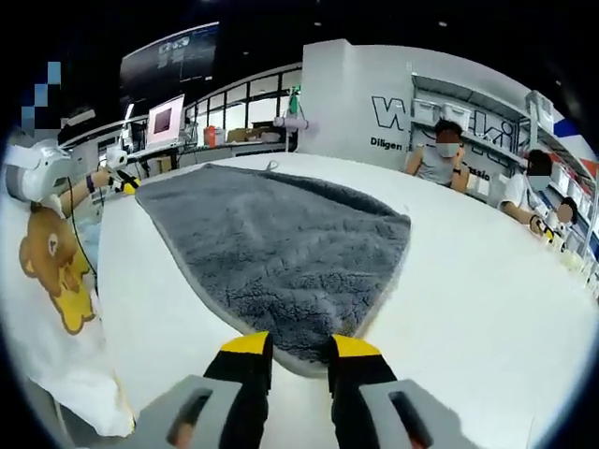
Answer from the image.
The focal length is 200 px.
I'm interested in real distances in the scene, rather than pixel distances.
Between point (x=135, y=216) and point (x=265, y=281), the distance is 0.36 metres.
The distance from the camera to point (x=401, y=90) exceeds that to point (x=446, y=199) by 1.56 metres.
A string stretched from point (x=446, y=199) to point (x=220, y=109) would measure 6.01 metres.
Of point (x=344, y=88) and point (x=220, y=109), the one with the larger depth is point (x=220, y=109).
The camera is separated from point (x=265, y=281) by 0.16 metres.
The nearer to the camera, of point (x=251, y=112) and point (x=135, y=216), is point (x=135, y=216).
